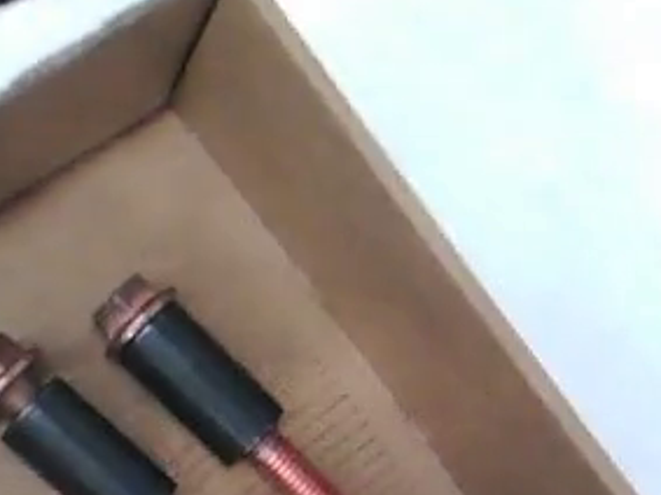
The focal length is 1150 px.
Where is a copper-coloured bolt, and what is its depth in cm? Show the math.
Position in the image: (148, 330)
Edge pixels: (208, 444), (262, 389)
Span in pixels = sqrt((262 - 208)**2 + (444 - 389)**2) = 77 px
True span ~ 1.9 cm
Distance = focal length * true span / span in pixels = 1150 * 1.9 / 77 = 28.4 cm
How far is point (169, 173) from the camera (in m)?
0.299
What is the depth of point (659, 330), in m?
0.320
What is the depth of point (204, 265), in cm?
29.6
